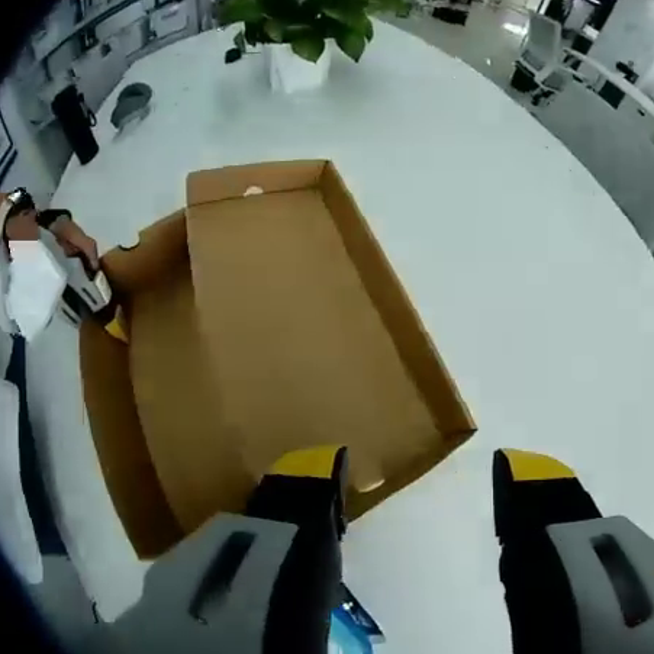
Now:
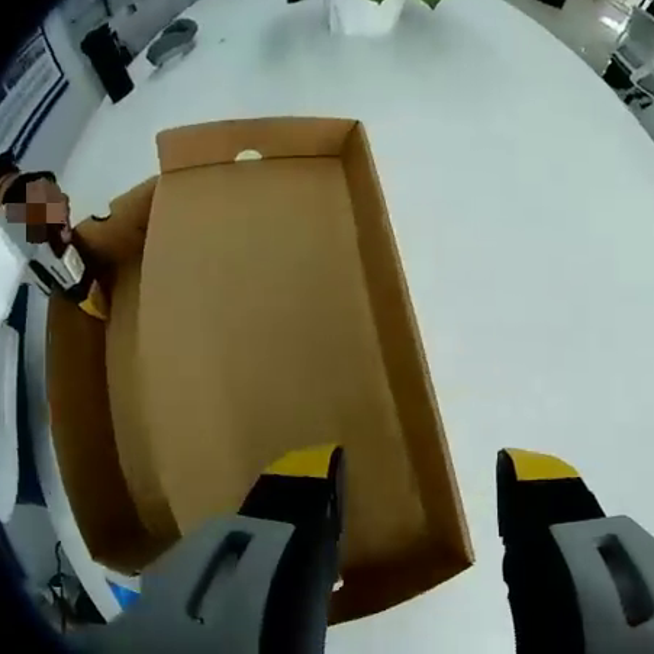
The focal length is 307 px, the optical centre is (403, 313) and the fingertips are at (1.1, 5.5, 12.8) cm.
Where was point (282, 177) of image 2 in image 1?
[280, 206]
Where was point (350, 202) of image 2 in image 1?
[334, 223]
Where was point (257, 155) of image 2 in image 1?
[259, 190]
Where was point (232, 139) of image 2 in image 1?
[241, 178]
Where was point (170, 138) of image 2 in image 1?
[196, 178]
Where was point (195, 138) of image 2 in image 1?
[214, 178]
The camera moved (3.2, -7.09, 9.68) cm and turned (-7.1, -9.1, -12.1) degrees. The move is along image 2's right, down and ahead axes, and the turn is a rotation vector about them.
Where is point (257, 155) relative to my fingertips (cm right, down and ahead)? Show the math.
Same point in image 1: (259, 190)
Lens distortion: large, but it mostly cancels out here
Corrected for the turn = (259, 190) rotated by (7.1, 9.1, 12.1) degrees = (340, 128)
Parallax in x = 340 - 257 = 83 px
Pixels from centre = 340 - 403 = -63 px
Depth = (focal length * move right - pixels from centre * move ahead) / parallax = (307 * 3.2 - (-63) * 9.68) / 83 = (982.4 - (-609.84)) / 83 = 1592.24 / 83 = 19.2 cm
Right of the camera ~ -11.1 cm
Down from the camera ~ -12.1 cm
Offset = (right, down, depth) - fingertips = (-11.1, -12.1, 19.2) - (1.1, 5.5, 12.8) = (-12.2, -17.6, 6.4) cm
Is that point where the fingertips would close? no
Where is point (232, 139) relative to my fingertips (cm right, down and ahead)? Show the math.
Same point in image 1: (241, 178)
Lens distortion: too large to triangulate
Depth by eye ~ 17.6 cm
Right of the camera ~ -12.8 cm
Down from the camera ~ -13.0 cm
Offset = (right, down, depth) - fingertips = (-12.8, -13.0, 17.6) - (1.1, 5.5, 12.8) = (-13.9, -18.5, 4.8) cm
Is that point where the fingertips would close? no
